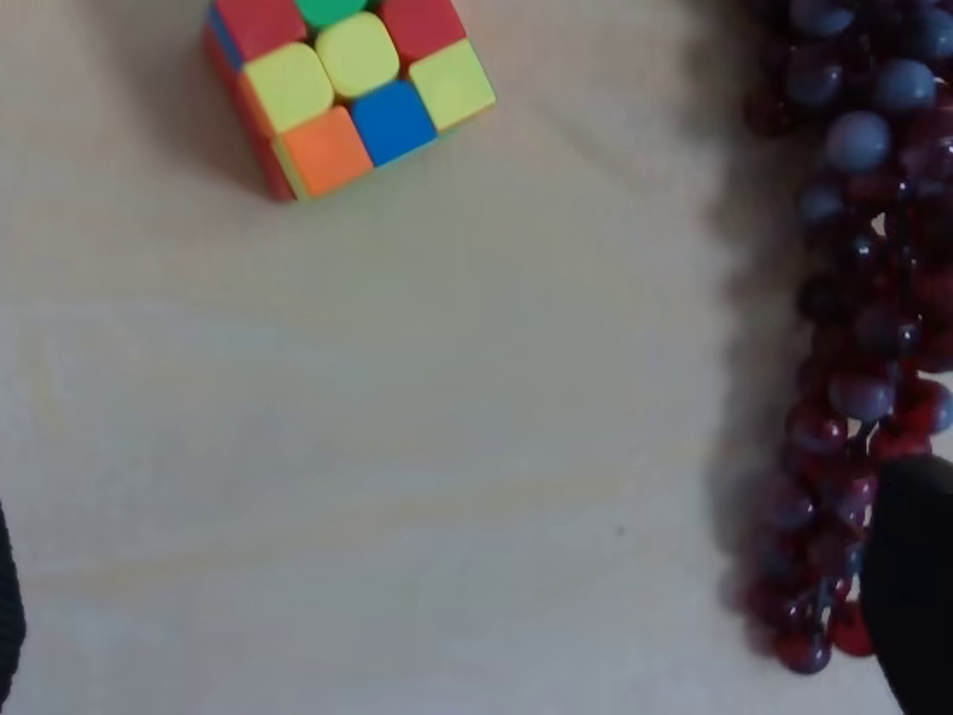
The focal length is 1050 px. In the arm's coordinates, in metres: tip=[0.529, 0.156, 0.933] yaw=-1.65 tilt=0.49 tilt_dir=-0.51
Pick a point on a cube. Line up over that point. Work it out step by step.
Cube: at (347, 50)
Spot straight below the gripper: (273, 416)
Gap right in the image: about 0.015 m
Gap up in the image: about 0.094 m
Image right, in the arm's axes = (cos(yaw), sin(yaw)) = (cos(-1.65), sin(-1.65)) = (-0.079, -0.997)
Image up, in the arm's axes = (-sin(yaw), cos(yaw)) = (0.997, -0.079)
Move = gap right * image right + gap up * image up = 0.015 * (-0.079, -0.997) + 0.094 * (0.997, -0.079) = (0.093, -0.022) m
New position = tip + move = (0.529, 0.156) + (0.093, -0.022) = (0.622, 0.134) m
Length of the move = sqrt(0.093^2 + (-0.022)^2) = 0.096 m
Lined up before the move (within 0.02 m)? 0.096 >= 0.02, so no
